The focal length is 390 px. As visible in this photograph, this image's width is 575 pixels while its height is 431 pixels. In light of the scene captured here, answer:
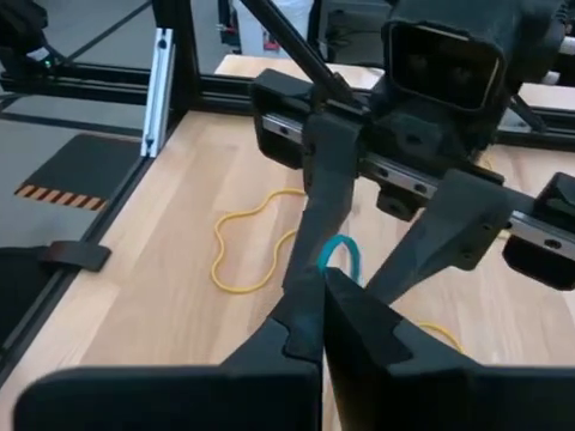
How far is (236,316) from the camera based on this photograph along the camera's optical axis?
31.3cm

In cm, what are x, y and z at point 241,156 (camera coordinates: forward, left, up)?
(46.9, 5.5, 7.1)

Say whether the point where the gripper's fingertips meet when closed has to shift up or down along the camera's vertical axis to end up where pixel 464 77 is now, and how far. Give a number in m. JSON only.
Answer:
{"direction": "up", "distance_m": 0.075}

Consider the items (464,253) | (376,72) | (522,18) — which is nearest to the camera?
(522,18)

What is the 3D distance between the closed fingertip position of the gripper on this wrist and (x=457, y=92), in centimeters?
11.0

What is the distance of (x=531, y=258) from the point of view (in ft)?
0.596

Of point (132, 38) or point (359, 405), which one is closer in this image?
point (359, 405)

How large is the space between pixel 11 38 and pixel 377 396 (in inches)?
25.12

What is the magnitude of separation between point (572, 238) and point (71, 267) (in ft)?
1.183

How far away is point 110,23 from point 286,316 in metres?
3.650

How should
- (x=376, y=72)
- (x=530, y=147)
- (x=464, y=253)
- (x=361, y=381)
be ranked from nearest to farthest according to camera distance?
(x=361, y=381)
(x=464, y=253)
(x=530, y=147)
(x=376, y=72)

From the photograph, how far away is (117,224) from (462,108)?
1.082 feet

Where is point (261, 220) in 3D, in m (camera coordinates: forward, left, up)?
(0.391, 0.026, -0.005)

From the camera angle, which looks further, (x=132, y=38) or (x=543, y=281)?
(x=132, y=38)

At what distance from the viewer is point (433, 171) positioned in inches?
7.29

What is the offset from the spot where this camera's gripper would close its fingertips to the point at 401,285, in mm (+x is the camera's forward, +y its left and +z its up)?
(45, -35, -9)

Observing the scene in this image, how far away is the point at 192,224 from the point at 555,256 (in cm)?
30.3

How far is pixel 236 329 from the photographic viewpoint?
0.997 ft

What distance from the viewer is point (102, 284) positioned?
332 millimetres

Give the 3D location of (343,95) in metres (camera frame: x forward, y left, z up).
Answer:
(0.494, -0.071, 0.153)

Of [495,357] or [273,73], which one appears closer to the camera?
[273,73]

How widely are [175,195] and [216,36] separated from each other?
88.41 inches

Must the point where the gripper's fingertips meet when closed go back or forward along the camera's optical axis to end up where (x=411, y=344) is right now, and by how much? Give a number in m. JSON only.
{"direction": "back", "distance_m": 0.043}

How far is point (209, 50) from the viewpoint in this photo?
7.329 ft

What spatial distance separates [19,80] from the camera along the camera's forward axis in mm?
555

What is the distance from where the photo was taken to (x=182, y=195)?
1.362 ft

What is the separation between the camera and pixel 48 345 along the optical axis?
0.291 m
